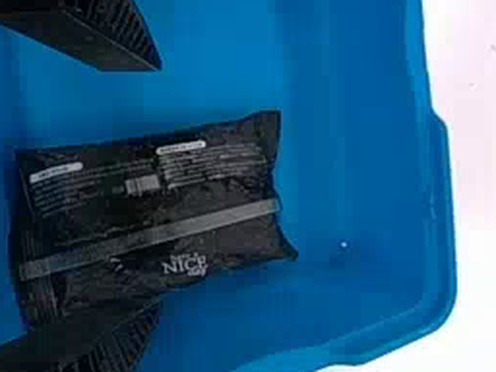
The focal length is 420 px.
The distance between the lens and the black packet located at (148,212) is 19.9 centimeters.
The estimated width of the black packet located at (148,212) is 7.4 centimeters.
